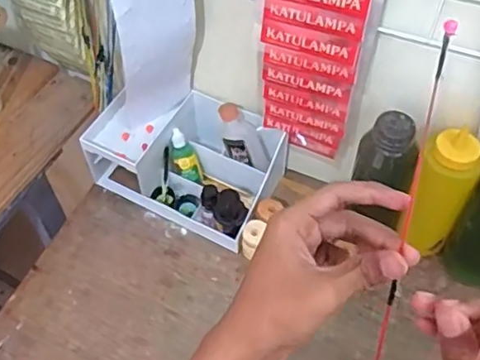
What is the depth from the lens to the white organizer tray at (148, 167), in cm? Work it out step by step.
Opposite edges: (103, 110), (272, 194)
Actual size parallel to the image plane ≈ 25.2 cm
Size in the image = √((272 - 103)² + (194 - 110)²) = 189 px
Focal length ≈ 580 px
Depth = focal length × actual size / size in the image = 580 × 25.2 / 189 = 77.3 cm
